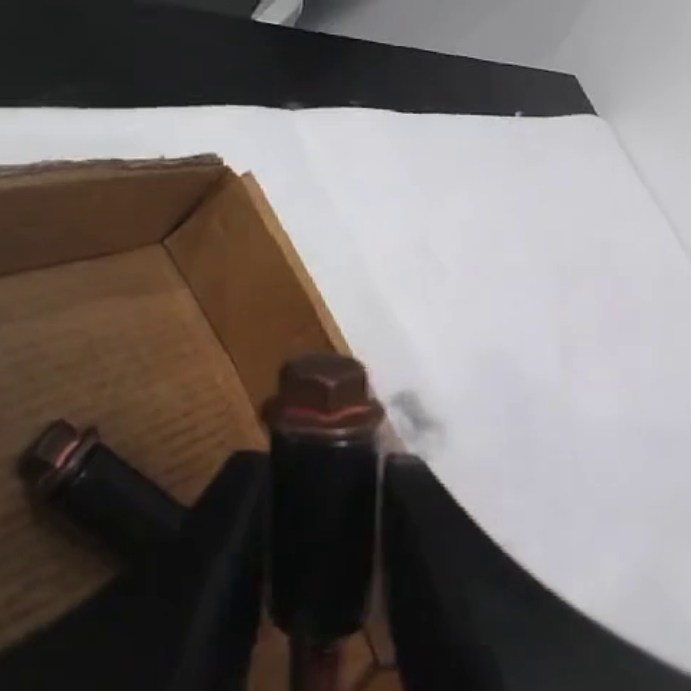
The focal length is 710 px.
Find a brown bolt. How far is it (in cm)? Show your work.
Position in the image: (323, 402)
Edge pixels: (275, 396), (370, 396)
Apparent size = 370 − 275 = 95 px
Real size ≈ 1.5 cm
Depth = focal length × real size / apparent size = 710 × 1.5 / 95 = 11.2 cm
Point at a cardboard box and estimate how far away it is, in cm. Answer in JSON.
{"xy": [131, 298], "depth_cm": 22.3}
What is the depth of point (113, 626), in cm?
6.8
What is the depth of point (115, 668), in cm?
6.0
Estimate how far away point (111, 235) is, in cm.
21.5
